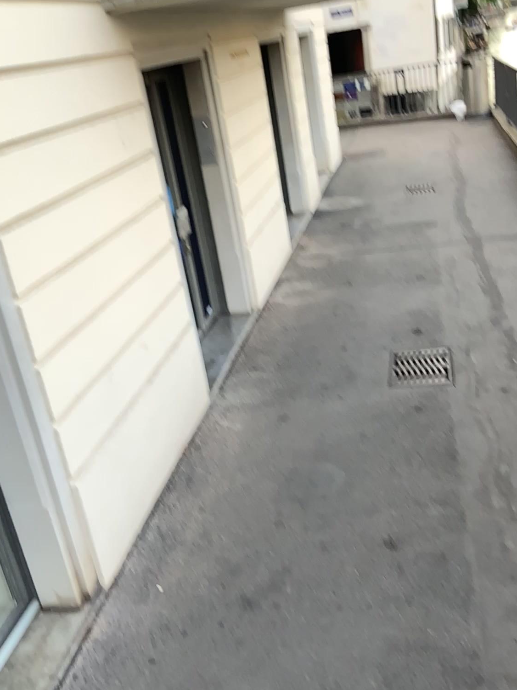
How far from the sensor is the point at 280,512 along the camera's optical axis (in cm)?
368

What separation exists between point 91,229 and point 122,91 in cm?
92

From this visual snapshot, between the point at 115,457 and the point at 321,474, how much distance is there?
1.10 meters

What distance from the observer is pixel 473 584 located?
9.90ft

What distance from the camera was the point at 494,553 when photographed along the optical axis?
316cm

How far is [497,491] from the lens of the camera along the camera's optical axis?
11.6ft

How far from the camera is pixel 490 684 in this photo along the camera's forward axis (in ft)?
8.45

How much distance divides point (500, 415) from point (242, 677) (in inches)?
85.0

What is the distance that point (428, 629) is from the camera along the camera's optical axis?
285cm

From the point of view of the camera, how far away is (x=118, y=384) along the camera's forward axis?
145 inches

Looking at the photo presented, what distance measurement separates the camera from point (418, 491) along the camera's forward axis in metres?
3.66

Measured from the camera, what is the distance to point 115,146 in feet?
12.5

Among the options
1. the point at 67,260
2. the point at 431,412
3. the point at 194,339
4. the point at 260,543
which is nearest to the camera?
the point at 67,260

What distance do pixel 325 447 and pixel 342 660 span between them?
1.53m

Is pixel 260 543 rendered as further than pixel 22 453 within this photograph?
Yes

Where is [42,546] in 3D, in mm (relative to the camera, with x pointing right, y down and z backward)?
(-910, 851, -3183)

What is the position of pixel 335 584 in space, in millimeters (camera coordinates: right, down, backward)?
(328, 1014, -3153)

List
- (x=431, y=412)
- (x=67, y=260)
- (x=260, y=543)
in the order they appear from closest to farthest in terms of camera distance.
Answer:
1. (x=67, y=260)
2. (x=260, y=543)
3. (x=431, y=412)

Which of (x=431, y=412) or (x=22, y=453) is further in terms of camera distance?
(x=431, y=412)

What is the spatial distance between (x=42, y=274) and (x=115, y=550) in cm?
134

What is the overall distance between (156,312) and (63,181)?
114cm

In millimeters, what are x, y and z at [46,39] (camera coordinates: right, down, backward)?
(-912, -1310, -3153)

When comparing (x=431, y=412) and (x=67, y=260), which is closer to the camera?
(x=67, y=260)
